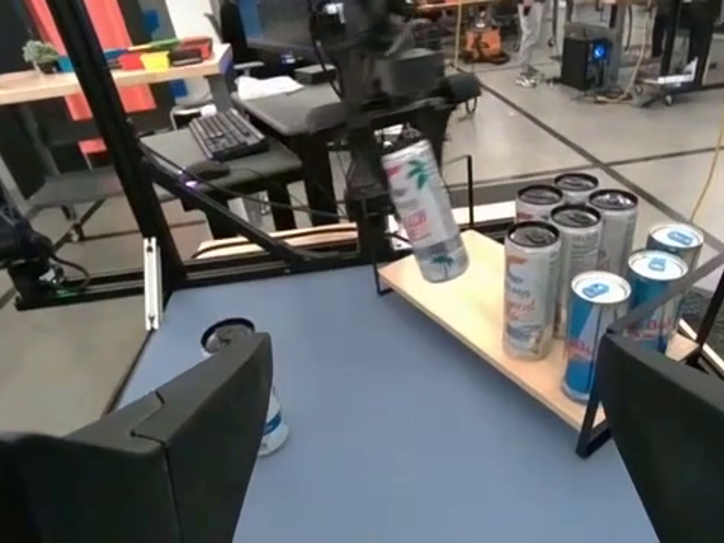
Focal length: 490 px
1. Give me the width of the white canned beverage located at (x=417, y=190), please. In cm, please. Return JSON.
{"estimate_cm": 5.6}
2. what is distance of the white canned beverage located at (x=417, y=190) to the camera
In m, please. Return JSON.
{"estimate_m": 0.511}
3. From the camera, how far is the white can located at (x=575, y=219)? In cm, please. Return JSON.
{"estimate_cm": 53.4}
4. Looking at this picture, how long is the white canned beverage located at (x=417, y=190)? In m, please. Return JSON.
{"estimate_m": 0.149}
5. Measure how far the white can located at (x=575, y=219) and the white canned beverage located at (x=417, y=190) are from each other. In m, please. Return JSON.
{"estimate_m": 0.177}
